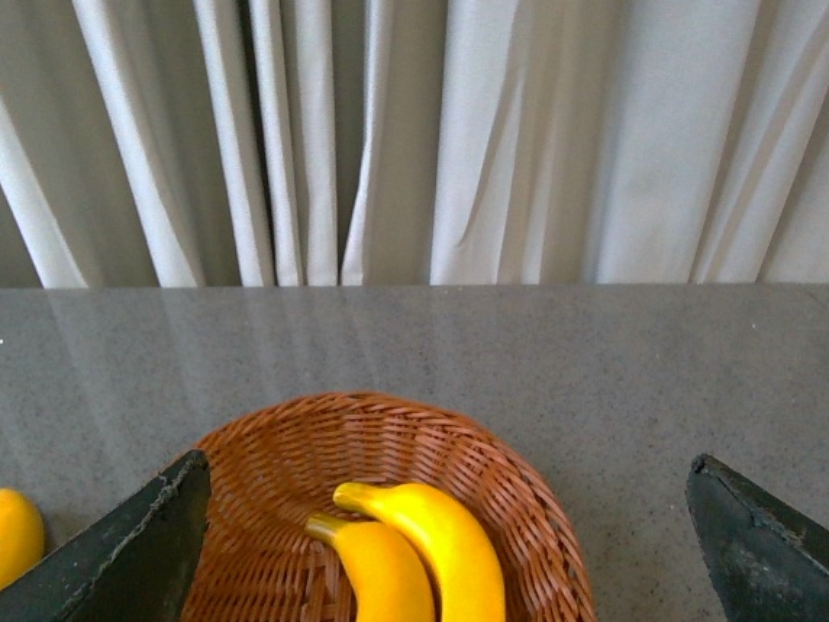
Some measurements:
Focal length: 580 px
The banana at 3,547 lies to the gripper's left.
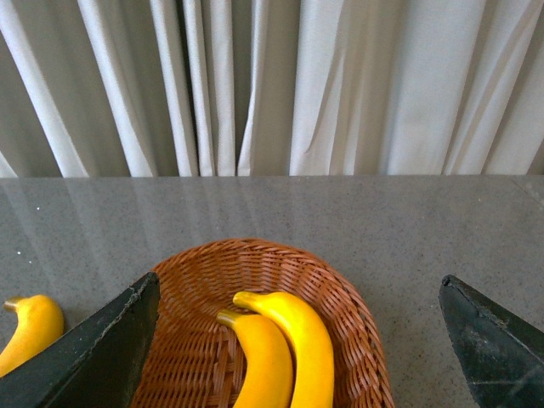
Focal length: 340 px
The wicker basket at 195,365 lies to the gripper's left.
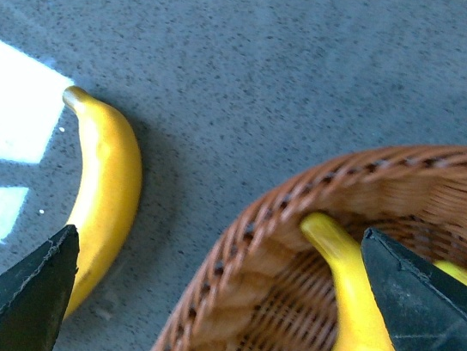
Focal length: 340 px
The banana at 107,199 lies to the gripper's left.
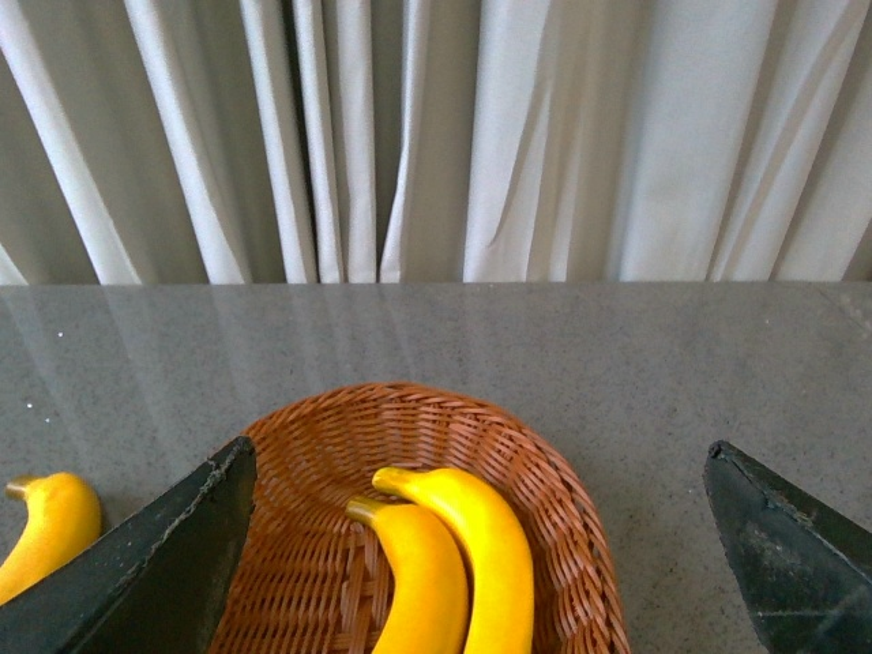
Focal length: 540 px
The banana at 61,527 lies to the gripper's left.
